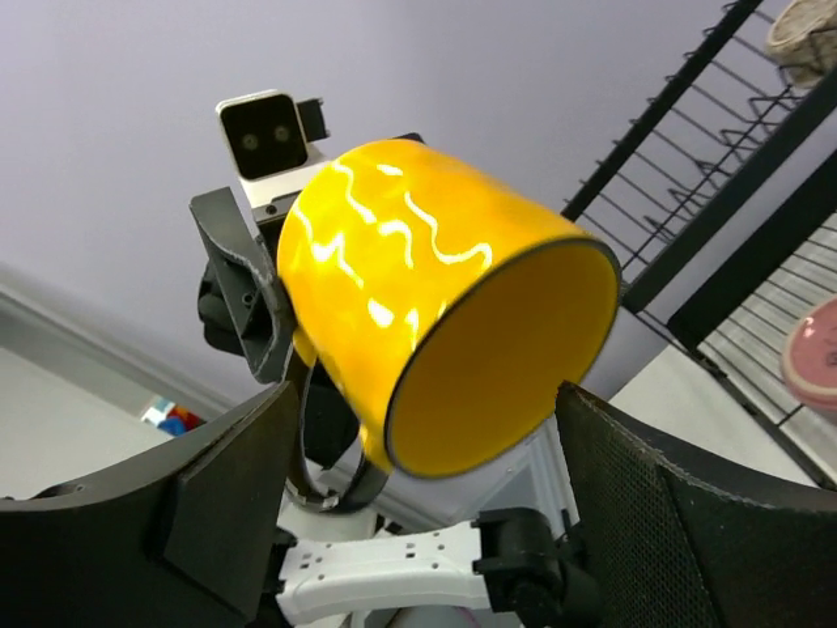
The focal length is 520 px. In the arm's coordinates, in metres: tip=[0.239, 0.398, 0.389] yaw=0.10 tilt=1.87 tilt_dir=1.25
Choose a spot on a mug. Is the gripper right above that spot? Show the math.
Mug: at (432, 300)
Where the gripper would land: (424, 383)
Error right in the picture ≈ 0.025 m
Error up in the picture ≈ -0.013 m (measured parallel to the ground, though from here the point appears above the landing spot)
Picture right, in the arm's axes = (cos(yaw), sin(yaw)) = (cos(0.10), sin(0.10)) = (0.995, 0.100)
Picture up, in the arm's axes = (-sin(yaw), cos(yaw)) = (-0.100, 0.995)
Move = error right × picture right + error up × picture up = 0.025 × (0.995, 0.100) + (-0.013) × (-0.100, 0.995) = (0.026, -0.010) m
Goal = tip + move = (0.239, 0.398) + (0.026, -0.010) = (0.265, 0.388) m
Distance to move = √(0.026² + (-0.010)²) = 0.028 m
Lined up (within 0.02 m)? 0.028 ≥ 0.02, so no
